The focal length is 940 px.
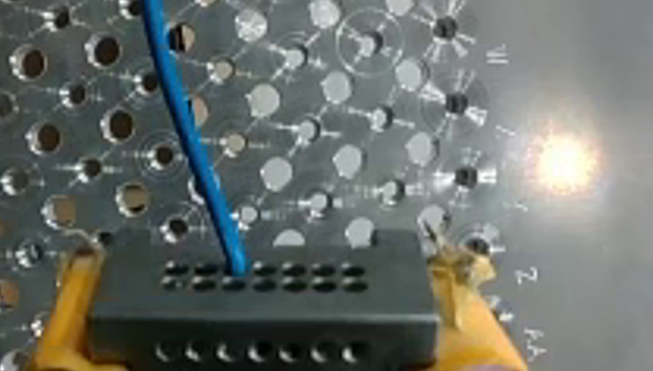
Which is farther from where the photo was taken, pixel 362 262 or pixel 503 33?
pixel 503 33

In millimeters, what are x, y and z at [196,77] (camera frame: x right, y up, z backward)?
(-37, 30, -266)

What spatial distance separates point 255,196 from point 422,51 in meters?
0.062

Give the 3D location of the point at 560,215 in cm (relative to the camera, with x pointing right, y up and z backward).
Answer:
(6.7, -0.9, -27.9)

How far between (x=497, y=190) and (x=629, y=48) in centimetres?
5.4

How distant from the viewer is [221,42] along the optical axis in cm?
26.6

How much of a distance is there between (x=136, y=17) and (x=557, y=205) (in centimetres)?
13.2

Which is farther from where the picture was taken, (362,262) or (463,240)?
(463,240)

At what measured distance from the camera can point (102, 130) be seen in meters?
0.266

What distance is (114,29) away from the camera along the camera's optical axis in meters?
0.264

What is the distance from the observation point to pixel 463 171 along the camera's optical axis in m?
0.275

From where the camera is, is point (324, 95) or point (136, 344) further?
point (324, 95)

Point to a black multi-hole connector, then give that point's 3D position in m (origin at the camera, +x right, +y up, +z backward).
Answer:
(259, 328), at (-0.008, -0.017, -0.111)

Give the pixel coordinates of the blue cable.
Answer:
[174,80]

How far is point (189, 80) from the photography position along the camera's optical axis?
267mm

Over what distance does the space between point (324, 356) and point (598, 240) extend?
183 mm

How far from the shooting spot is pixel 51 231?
26.6cm

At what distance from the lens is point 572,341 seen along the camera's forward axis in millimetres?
281

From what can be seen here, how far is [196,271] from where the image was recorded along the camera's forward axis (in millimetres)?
119
